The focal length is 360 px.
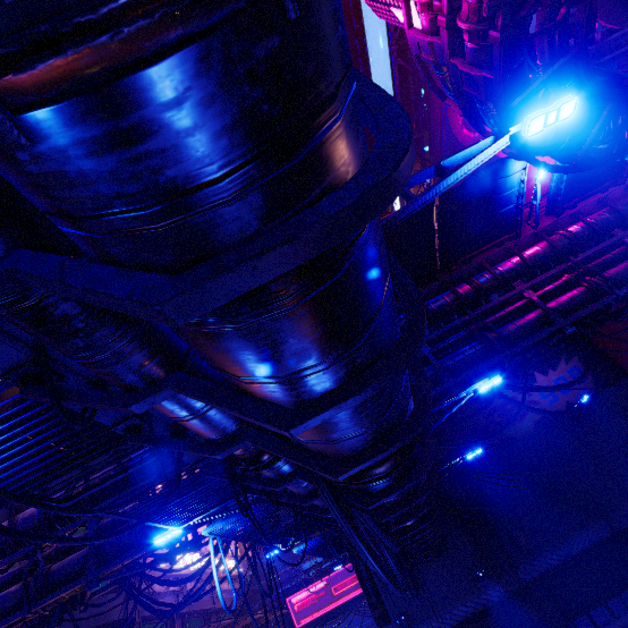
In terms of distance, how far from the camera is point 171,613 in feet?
42.4

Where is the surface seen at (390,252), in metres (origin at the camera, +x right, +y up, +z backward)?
(0.71, 0.57, -3.34)

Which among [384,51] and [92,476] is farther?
[384,51]

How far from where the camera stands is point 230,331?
2037 mm

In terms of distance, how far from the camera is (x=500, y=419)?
82.5 ft

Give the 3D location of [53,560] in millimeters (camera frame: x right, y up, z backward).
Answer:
(-10685, -10144, -15289)

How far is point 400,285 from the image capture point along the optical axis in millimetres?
3088

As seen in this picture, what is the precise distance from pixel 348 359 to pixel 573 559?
26.1 metres

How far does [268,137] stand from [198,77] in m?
0.29

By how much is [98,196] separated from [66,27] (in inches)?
22.3

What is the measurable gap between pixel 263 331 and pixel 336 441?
6.54 feet

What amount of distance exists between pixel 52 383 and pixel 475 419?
27228mm

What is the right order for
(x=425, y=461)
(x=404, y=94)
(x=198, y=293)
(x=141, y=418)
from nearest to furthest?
(x=198, y=293) < (x=141, y=418) < (x=425, y=461) < (x=404, y=94)

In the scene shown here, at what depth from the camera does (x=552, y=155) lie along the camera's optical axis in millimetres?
11697

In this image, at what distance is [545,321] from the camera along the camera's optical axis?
1432 centimetres

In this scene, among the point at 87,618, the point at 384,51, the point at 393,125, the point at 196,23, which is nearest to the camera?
the point at 196,23

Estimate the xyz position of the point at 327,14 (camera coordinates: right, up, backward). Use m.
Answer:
(0.05, 1.12, -1.35)

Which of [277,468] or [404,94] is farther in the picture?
[404,94]

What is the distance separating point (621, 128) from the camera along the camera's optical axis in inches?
434

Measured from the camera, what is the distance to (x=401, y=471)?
5.29m

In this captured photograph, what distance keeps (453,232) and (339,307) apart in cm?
1488

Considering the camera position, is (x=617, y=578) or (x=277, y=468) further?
(x=617, y=578)

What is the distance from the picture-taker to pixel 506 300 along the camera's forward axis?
15803 mm
